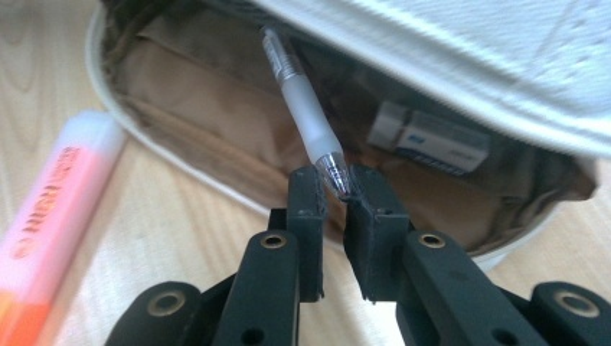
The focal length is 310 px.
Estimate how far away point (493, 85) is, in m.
0.072
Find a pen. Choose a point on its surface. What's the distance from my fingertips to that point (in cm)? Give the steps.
Where the fingertips would meet: pixel (329, 196), depth: about 11.2 cm
Pen: pixel (301, 108), depth: about 11.1 cm
Ahead = object depth - fingertip depth = 11.1 - 11.2 = -0.1 cm
Right of the fingertips: about -1.0 cm
Down from the fingertips: about -3.1 cm
Total distance = sqrt(ahead^2 + right^2 + down^2) = sqrt((-0.1)^2 + (-1.0)^2 + (-3.1)^2) = 3.3 cm
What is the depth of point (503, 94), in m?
0.072
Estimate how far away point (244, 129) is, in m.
0.143
